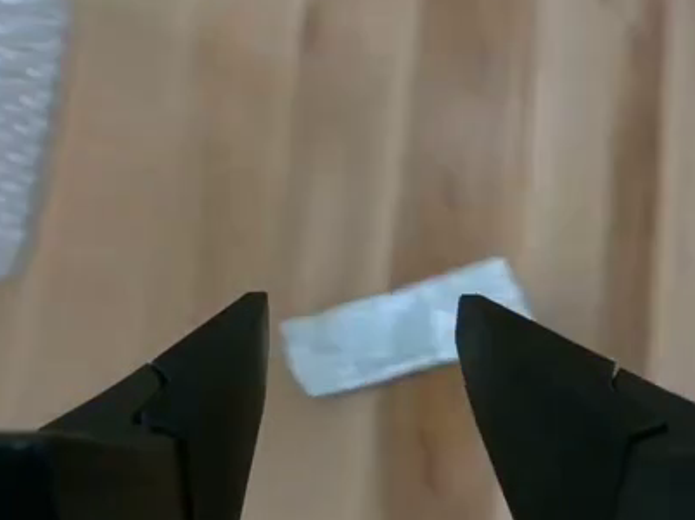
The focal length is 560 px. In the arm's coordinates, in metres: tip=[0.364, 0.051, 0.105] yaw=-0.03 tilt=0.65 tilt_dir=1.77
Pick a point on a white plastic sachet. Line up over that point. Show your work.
White plastic sachet: at (376, 339)
Going straight down, the gripper lands at: (385, 356)
Gap right in the image ≈ -0.003 m
Gap up in the image ≈ 0.006 m
Image right, in the arm's axes = (cos(yaw), sin(yaw)) = (cos(-0.03), sin(-0.03)) = (1.000, -0.030)
Image up, in the arm's axes = (-sin(yaw), cos(yaw)) = (0.030, 1.000)
Move = gap right × image right + gap up × image up = -0.003 × (1.000, -0.030) + 0.006 × (0.030, 1.000) = (-0.003, 0.006) m
Goal = tip + move = (0.364, 0.051) + (-0.003, 0.006) = (0.361, 0.057) m
Distance to move = √((-0.003)² + 0.006²) = 0.007 m
Lined up to begin with (within 0.02 m)? 0.007 < 0.02, so yes
